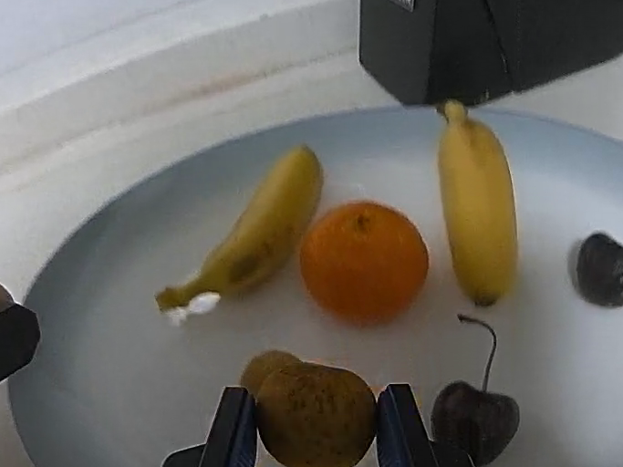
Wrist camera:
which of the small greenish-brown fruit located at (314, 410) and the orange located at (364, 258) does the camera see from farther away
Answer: the orange
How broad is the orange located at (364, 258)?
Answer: 4.7 cm
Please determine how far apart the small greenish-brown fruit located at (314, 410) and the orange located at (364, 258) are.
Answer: 9.2 cm
